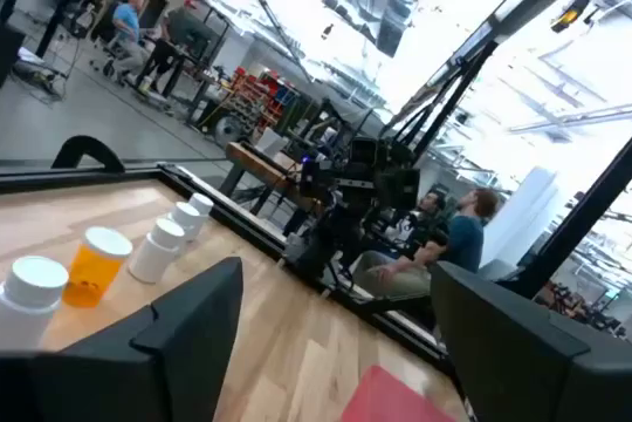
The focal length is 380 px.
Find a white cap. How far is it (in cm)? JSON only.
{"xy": [39, 276], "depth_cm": 26.0}
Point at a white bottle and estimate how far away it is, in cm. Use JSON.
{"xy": [26, 304], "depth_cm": 25.4}
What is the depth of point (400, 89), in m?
4.692
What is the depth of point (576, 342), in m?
0.063
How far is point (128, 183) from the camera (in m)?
0.674
